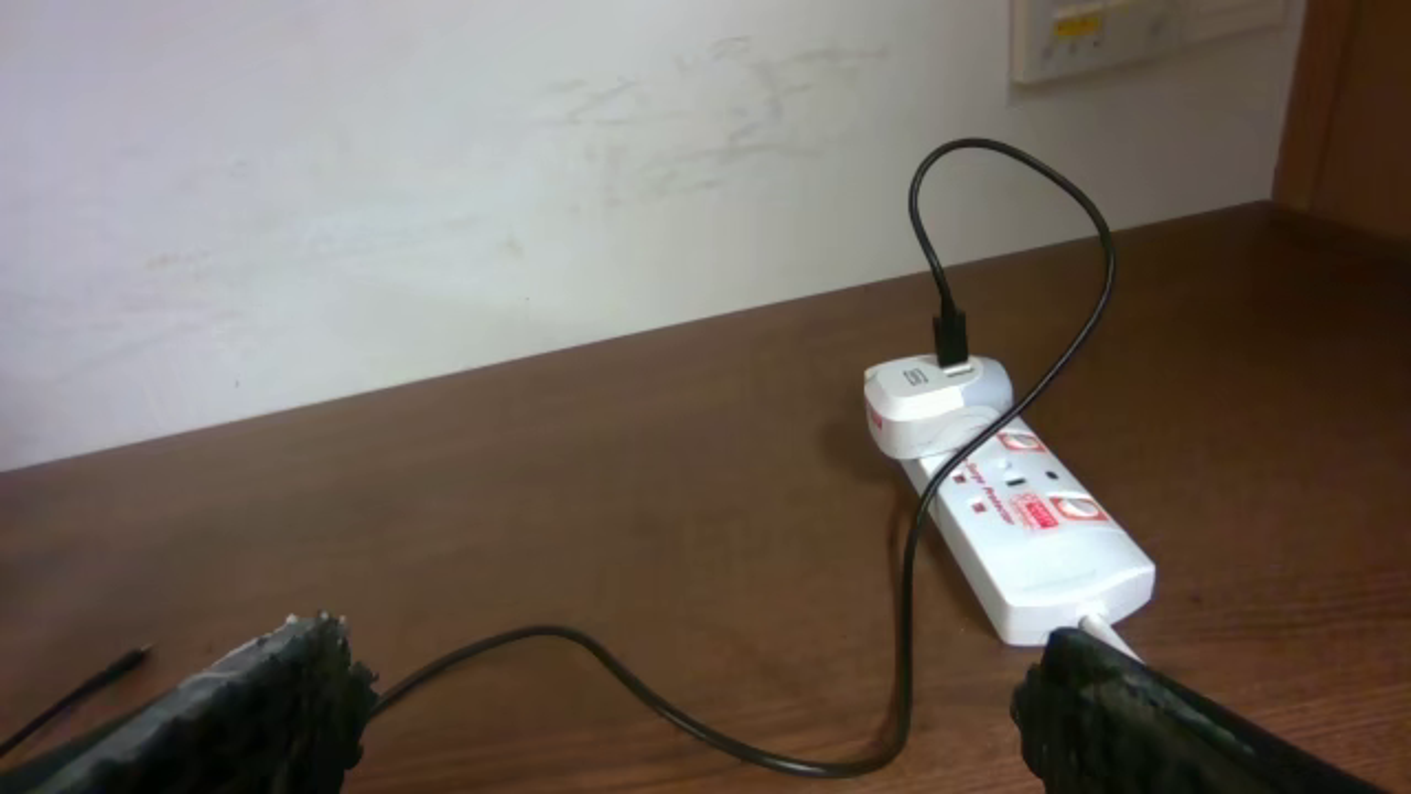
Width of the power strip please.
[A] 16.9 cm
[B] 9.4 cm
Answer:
[B] 9.4 cm
